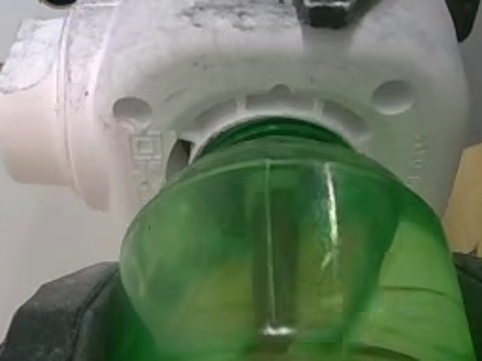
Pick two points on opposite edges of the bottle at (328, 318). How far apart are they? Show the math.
Physical size ≈ 3.8 cm
Edges: (121, 318), (465, 318)
Size in pixels = 465 - 121 = 344 px
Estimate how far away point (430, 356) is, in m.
0.075
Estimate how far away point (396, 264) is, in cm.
8.1
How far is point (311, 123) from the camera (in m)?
0.096
